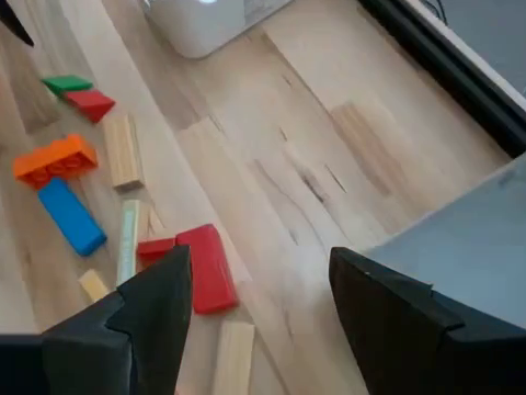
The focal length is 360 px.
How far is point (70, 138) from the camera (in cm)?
31.8
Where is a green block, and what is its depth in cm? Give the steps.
Location: (61, 83)
Opposite edges: (48, 88), (88, 82)
Span in pixels = √((88 − 48)² + (88 − 82)²) = 40 px
Real span ≈ 4.0 cm
Distance from the camera = focal length × real span ÷ span in pixels = 360 × 4.0 ÷ 40 = 36.0 cm
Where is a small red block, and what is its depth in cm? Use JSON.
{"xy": [92, 103], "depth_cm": 34.9}
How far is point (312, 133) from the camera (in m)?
0.32
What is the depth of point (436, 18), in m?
0.33
